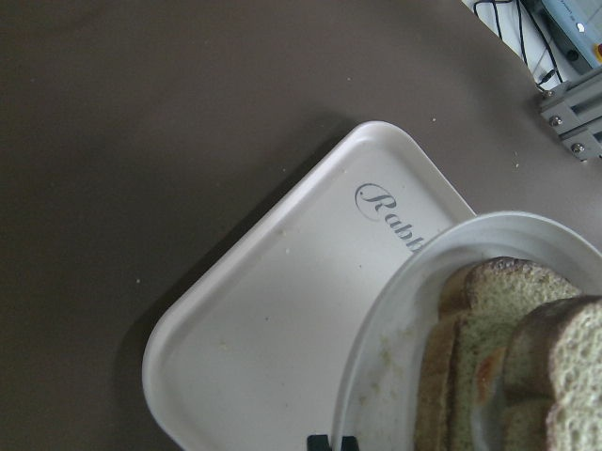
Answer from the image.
Identify the one closer to the camera: the spot at pixel column 277, row 85 or the spot at pixel column 308, row 366. The spot at pixel column 308, row 366.
What's the as-the-crow-flies distance from the spot at pixel column 68, row 31 to the spot at pixel column 265, row 154 in mm? 118 millimeters.
what's the real distance the spot at pixel column 308, row 366 to the spot at pixel column 68, row 112
Use mm. 175 millimeters.
quick q: the spot at pixel column 68, row 112 under 90 millimeters from the cam? Yes or no? No.
How much larger is the depth of the spot at pixel column 265, row 154 than that of the spot at pixel column 216, row 384 in mm? 47 millimeters.
Now find how far the spot at pixel column 216, row 384 is from the spot at pixel column 277, row 85. Use mm. 176 millimeters.
How far away from the viewer does the spot at pixel column 292, row 297 sit in mm? 235 millimeters.
Where along the depth axis is the spot at pixel column 68, row 31, counting from the camera in mm? 221 millimeters.
